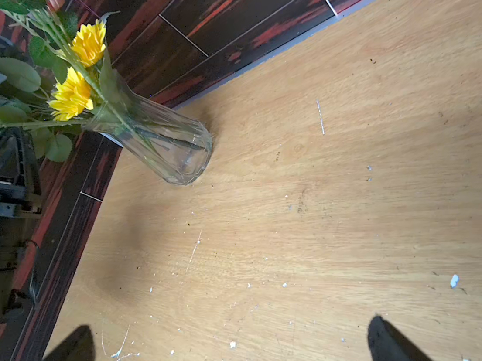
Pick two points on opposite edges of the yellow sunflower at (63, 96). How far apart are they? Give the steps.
Real size ≈ 6.0 cm
Endpoints: (48, 103), (89, 85)
Size in the image = √((89 - 48)² + (103 - 85)²) = 45 px
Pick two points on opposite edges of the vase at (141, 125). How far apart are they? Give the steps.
Real size ≈ 17.9 cm
Endpoints: (100, 101), (206, 165)
Size in the image = √((206 - 100)² + (165 - 101)²) = 124 px
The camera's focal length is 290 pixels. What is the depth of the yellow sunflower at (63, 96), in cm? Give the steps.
Depth = focal length × real size / size in the image = 290 × 6.0 / 45 = 38.7 cm
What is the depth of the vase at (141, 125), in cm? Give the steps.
Depth = focal length × real size / size in the image = 290 × 17.9 / 124 = 41.9 cm
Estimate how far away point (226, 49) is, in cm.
52.2
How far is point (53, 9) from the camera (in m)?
0.30
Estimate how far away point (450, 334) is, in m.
0.19
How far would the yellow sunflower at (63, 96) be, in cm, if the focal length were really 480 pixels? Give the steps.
Depth = focal length × real size / size in the image = 480 × 6.0 / 45 = 64.0 cm
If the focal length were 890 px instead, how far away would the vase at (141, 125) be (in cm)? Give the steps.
Depth = focal length × real size / size in the image = 890 × 17.9 / 124 = 128.5 cm
